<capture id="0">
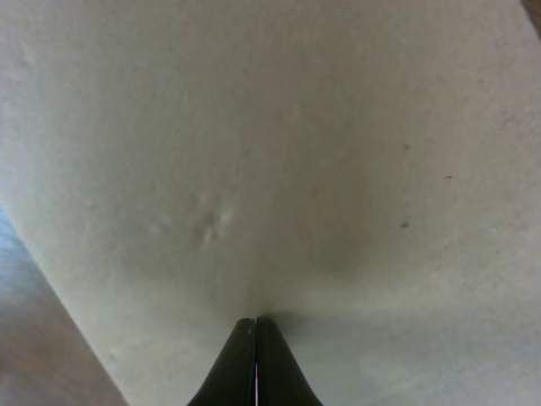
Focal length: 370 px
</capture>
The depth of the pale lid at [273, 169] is 9.3 cm.
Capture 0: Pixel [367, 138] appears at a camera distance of 9.1 cm.
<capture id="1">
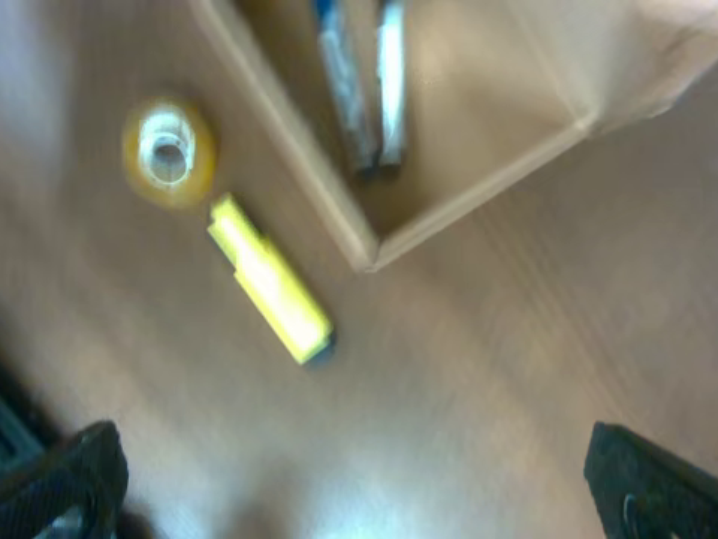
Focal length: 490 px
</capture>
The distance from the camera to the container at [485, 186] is 33.9 cm.
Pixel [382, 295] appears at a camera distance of 33.6 cm.
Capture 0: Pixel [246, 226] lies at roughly 9.7 cm from the camera.
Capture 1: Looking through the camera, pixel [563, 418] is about 35.3 cm away.
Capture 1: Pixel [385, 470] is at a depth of 34.1 cm.
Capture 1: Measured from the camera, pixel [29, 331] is 31.4 cm away.
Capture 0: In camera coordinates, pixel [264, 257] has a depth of 9.8 cm.
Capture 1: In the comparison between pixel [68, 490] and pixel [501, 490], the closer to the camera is pixel [68, 490].
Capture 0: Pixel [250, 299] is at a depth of 10.1 cm.
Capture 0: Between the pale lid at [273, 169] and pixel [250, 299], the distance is 3.6 cm.
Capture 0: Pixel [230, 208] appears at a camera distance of 9.6 cm.
